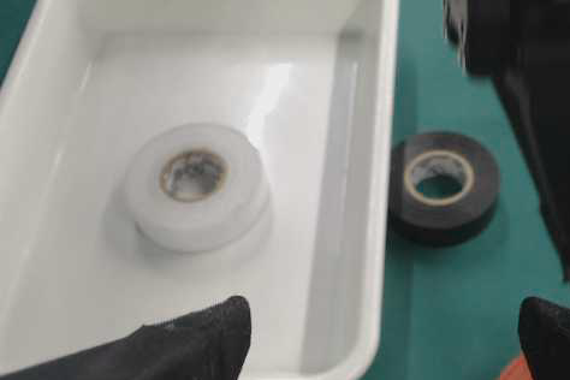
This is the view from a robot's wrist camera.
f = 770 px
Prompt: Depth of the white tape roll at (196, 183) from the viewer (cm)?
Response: about 43.1 cm

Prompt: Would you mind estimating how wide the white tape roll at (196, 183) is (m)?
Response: about 0.074 m

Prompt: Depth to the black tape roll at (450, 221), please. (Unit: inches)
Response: about 15.8 in

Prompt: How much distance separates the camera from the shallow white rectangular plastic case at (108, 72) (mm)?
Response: about 494 mm

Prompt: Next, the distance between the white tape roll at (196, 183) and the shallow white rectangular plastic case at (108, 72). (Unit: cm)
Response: about 12.4 cm

